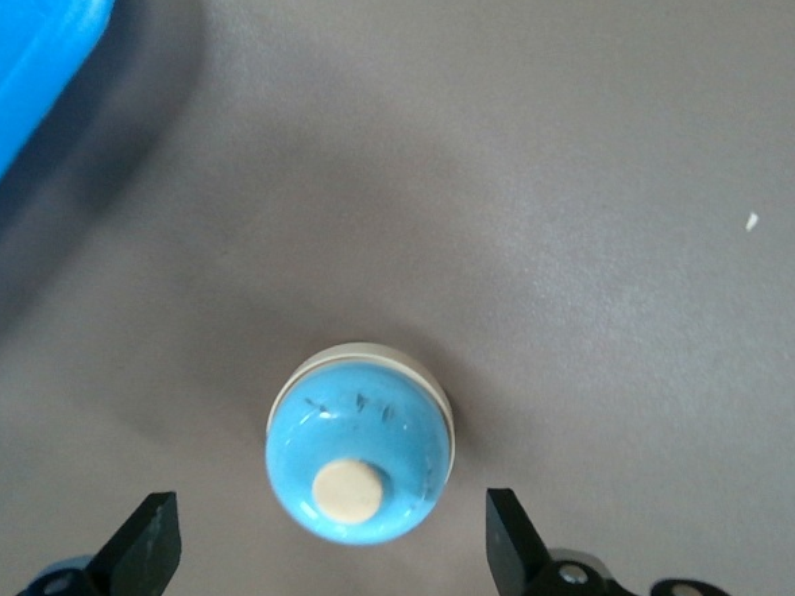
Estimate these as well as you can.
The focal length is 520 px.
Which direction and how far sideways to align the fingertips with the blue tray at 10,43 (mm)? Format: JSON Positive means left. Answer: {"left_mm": 107}
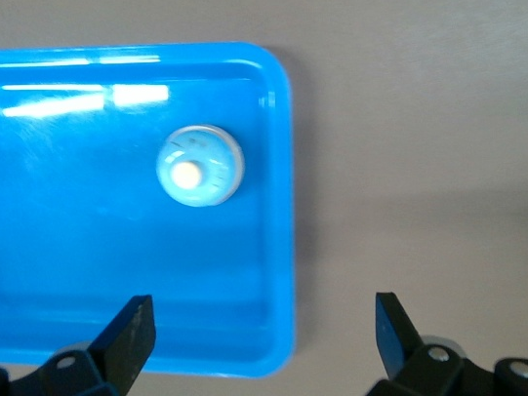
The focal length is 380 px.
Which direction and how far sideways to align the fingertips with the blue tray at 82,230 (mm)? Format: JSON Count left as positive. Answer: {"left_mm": 167}
